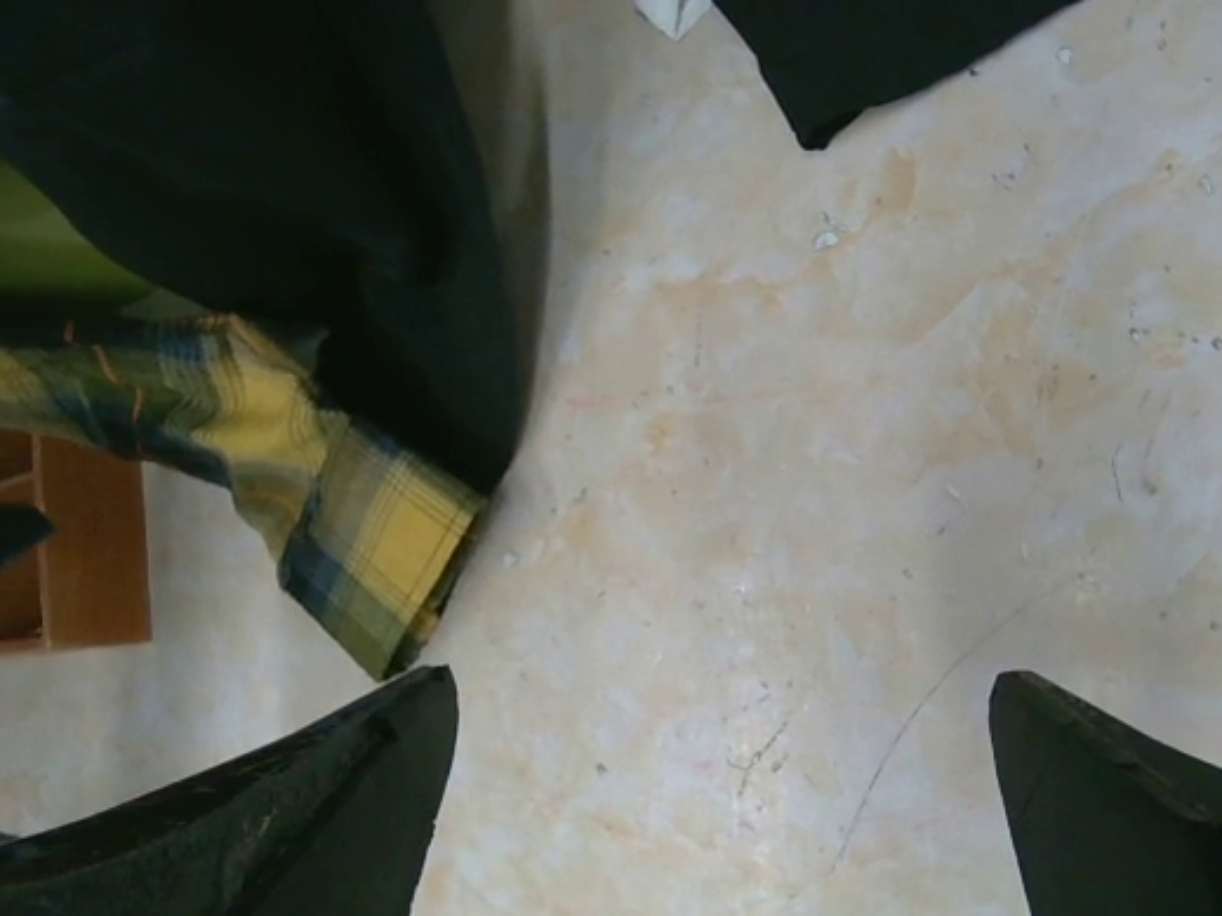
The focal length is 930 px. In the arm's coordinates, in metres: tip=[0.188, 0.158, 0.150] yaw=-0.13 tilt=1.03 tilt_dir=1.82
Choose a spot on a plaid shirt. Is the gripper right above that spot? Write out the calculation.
Plaid shirt: pixel (363, 528)
Going straight down, the gripper lands at: (980, 665)
Gap right in the picture ≈ -0.223 m
Gap up in the picture ≈ 0.046 m
Picture right, in the arm's axes = (cos(yaw), sin(yaw)) = (cos(-0.13), sin(-0.13)) = (0.992, -0.130)
Picture up, in the arm's axes = (-sin(yaw), cos(yaw)) = (0.130, 0.992)
Move = gap right · picture right + gap up · picture up = -0.223 · (0.992, -0.130) + 0.046 · (0.130, 0.992) = (-0.215, 0.075) m
Goal = tip + move = (0.188, 0.158) + (-0.215, 0.075) = (-0.027, 0.233) m
Length of the move = √((-0.215)² + 0.075²) = 0.228 m
Lined up (within 0.02 m)? 0.228 ≥ 0.02, so no
